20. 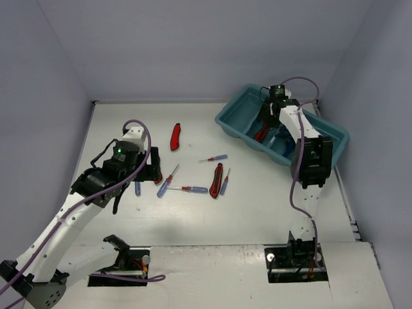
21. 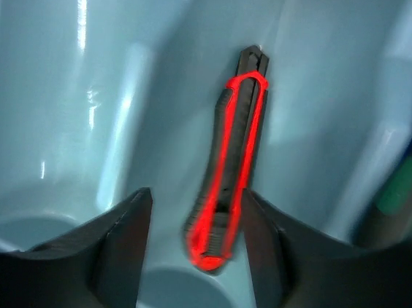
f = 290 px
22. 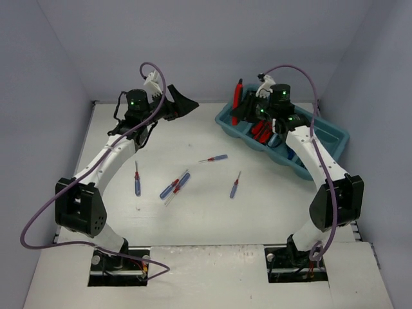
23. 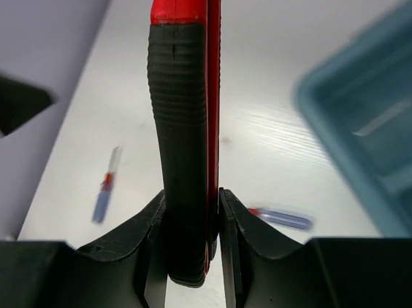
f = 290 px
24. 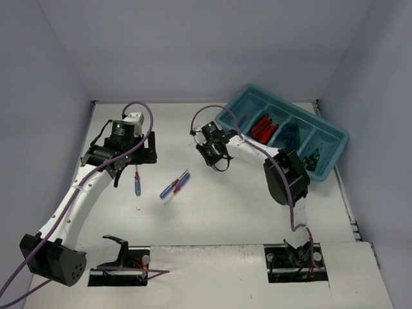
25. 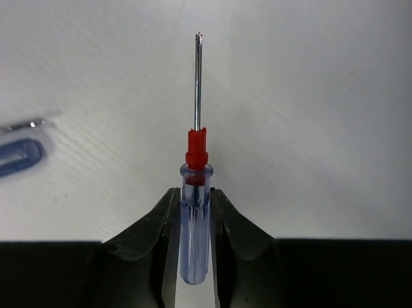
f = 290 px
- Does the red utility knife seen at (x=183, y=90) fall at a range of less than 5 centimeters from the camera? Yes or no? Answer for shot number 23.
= no
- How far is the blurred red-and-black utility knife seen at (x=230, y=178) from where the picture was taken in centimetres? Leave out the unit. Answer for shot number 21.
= 18.9
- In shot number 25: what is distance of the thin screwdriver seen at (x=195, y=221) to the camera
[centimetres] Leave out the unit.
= 13.5
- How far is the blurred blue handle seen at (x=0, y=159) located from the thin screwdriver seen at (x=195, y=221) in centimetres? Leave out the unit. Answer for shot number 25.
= 12.1
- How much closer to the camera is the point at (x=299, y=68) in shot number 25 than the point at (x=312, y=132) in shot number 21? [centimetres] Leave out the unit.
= 2.8
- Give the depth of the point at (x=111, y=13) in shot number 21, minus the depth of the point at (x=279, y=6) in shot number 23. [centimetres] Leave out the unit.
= -26.6
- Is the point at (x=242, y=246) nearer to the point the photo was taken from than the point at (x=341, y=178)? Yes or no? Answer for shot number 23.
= yes
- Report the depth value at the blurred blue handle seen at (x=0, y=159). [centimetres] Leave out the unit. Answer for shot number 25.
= 16.1
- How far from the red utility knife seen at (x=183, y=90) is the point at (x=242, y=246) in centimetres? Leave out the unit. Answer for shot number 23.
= 4.7
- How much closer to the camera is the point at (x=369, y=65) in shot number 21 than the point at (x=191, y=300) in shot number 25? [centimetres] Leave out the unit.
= 5.7
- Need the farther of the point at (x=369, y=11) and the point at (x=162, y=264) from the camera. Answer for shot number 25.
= point at (x=369, y=11)
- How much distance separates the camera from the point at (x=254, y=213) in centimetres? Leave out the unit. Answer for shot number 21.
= 11.0
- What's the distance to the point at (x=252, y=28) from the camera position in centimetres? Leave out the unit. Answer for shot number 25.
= 15.0
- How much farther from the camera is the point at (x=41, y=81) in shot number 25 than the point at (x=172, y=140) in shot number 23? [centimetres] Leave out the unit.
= 6.1
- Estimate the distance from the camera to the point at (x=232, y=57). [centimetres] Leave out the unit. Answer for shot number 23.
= 48.7
